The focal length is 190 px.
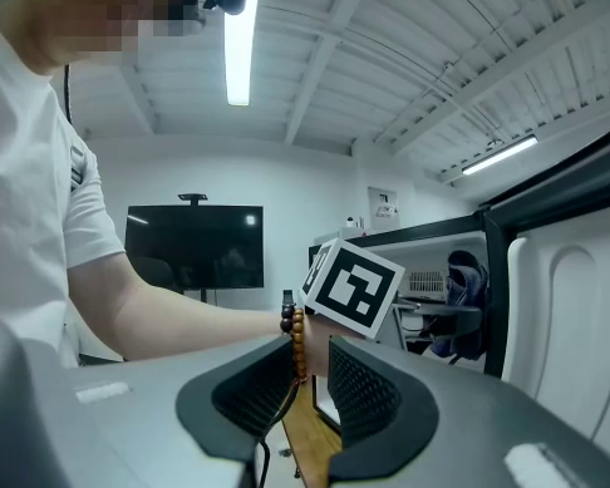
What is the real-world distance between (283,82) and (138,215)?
1847 millimetres

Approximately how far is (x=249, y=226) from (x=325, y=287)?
5.136 feet

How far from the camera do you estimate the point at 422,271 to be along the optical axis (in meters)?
0.42

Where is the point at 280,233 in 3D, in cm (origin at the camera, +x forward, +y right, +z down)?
(205.7, -26.8, -11.0)

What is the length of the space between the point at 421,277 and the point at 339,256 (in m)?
0.38

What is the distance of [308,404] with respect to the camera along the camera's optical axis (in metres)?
0.47

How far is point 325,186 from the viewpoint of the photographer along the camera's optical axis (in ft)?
7.59

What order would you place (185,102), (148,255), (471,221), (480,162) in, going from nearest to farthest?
(471,221), (148,255), (185,102), (480,162)

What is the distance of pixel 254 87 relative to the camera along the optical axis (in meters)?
1.59

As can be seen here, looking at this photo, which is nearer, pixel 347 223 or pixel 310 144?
pixel 347 223

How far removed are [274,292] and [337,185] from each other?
153.1 cm

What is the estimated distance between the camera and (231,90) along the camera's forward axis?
1.23 metres

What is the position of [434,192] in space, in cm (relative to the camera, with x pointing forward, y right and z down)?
(305.6, 243.2, -97.3)

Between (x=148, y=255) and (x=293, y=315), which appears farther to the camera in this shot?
(x=148, y=255)

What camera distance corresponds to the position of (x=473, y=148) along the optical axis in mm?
2248

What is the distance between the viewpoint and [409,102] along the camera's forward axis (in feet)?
5.53

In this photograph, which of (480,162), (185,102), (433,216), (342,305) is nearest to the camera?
(342,305)

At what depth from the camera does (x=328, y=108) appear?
1.92 m

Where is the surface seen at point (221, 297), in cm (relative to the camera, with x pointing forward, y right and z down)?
(176.7, -83.0, 53.4)

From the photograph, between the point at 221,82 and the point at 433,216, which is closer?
the point at 221,82

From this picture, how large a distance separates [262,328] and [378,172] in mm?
2699

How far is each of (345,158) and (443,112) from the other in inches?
54.52

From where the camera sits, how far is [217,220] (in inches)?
61.40
